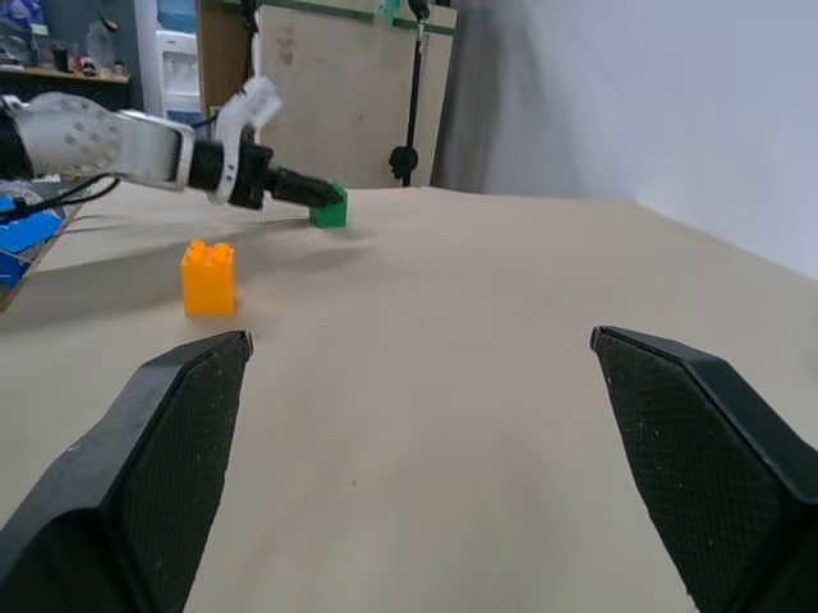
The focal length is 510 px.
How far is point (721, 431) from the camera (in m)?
0.065
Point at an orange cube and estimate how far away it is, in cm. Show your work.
Pixel: (208, 275)
Edges: (206, 246), (208, 314)
Size in the image = √((208 − 206)² + (314 − 246)²) = 68 px
Real size ≈ 4.5 cm
Distance from the camera = focal length × real size / size in the image = 510 × 4.5 / 68 = 33.8 cm
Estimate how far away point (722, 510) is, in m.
0.065
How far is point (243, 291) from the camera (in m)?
0.373
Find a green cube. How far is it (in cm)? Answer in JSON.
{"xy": [330, 216], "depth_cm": 52.9}
